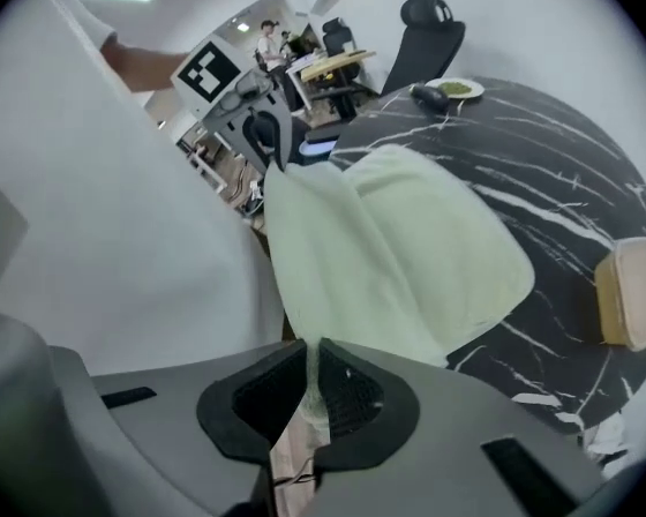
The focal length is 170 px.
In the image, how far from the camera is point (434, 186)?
0.21 meters

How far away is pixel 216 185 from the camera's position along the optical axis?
2.27 m

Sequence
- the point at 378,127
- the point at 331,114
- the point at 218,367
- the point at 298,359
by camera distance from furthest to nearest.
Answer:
1. the point at 331,114
2. the point at 378,127
3. the point at 298,359
4. the point at 218,367

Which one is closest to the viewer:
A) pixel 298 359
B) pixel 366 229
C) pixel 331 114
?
pixel 298 359

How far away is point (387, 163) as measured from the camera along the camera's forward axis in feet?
0.85

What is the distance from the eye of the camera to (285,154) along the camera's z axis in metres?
0.23

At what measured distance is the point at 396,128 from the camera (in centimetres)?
29.8

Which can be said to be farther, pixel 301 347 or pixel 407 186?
pixel 407 186

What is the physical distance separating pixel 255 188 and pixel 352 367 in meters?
1.83

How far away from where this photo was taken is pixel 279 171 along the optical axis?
0.770 feet

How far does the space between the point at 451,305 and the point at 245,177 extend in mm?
2494

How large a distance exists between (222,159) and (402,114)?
373.7 centimetres

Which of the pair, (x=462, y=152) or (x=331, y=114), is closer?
(x=462, y=152)

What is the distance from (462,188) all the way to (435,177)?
1.62 inches

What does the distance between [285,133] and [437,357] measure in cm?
32.9

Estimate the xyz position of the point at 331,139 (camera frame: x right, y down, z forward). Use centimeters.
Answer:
(3.4, -41.1, 52.9)

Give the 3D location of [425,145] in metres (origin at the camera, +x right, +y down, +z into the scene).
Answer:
(0.181, -0.195, 0.250)

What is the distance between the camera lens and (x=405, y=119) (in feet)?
0.98

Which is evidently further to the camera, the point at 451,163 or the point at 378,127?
the point at 378,127

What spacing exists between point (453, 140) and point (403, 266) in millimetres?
260

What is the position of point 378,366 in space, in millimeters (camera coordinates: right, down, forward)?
(27, 51, 74)

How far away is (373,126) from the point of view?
330mm

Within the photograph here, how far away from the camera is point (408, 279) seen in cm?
17.5
